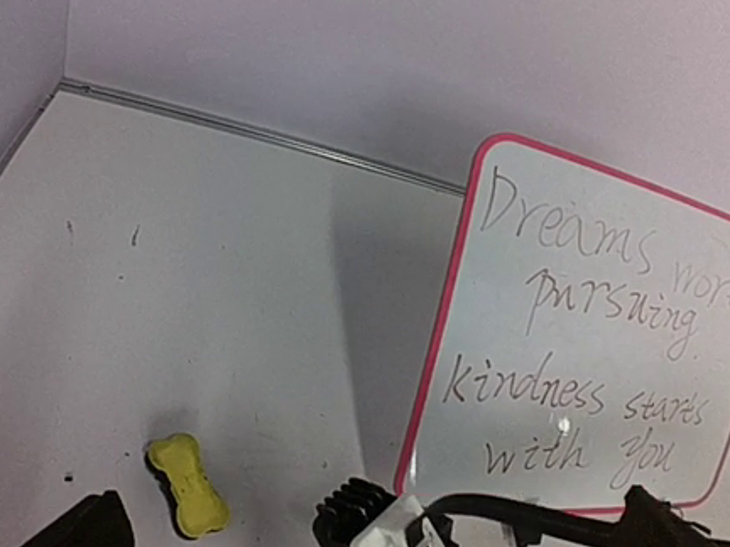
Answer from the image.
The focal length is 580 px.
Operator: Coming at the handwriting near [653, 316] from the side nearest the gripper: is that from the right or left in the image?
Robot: left
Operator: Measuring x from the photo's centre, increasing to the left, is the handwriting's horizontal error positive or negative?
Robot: negative
